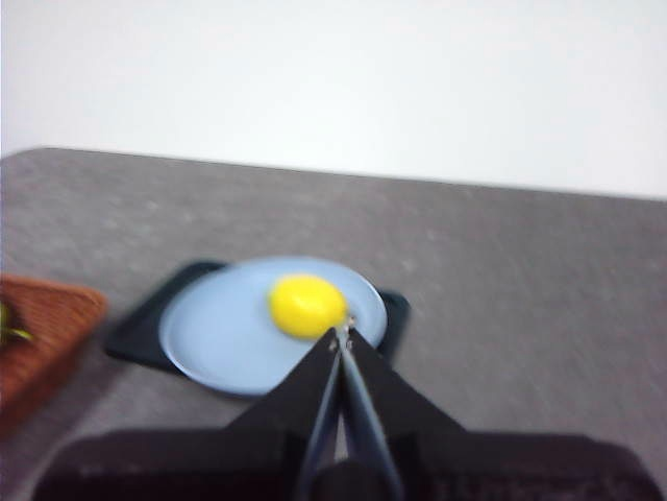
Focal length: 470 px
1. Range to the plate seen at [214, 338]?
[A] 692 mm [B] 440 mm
[B] 440 mm
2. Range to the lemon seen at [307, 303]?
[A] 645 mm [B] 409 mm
[B] 409 mm
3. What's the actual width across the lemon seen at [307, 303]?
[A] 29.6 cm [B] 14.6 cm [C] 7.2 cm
[C] 7.2 cm
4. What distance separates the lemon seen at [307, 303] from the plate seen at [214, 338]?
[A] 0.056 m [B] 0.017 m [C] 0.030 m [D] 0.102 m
[D] 0.102 m
